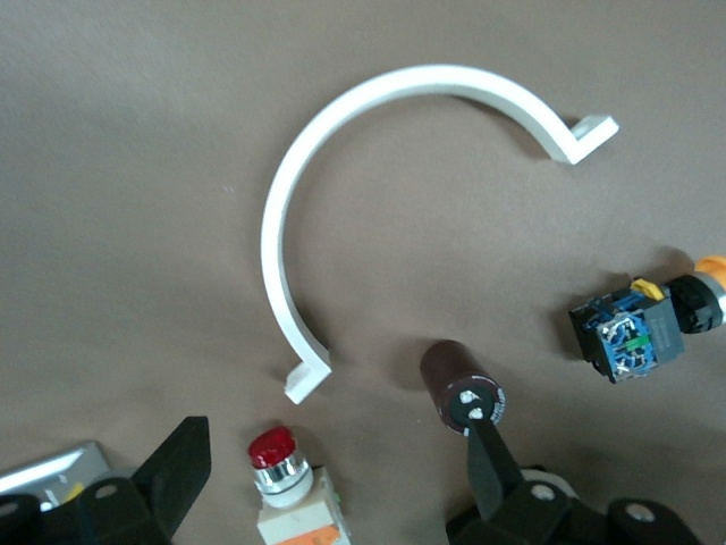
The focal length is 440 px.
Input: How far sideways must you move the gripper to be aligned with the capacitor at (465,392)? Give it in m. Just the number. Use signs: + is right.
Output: 0.054
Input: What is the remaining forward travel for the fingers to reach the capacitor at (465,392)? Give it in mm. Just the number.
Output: 33
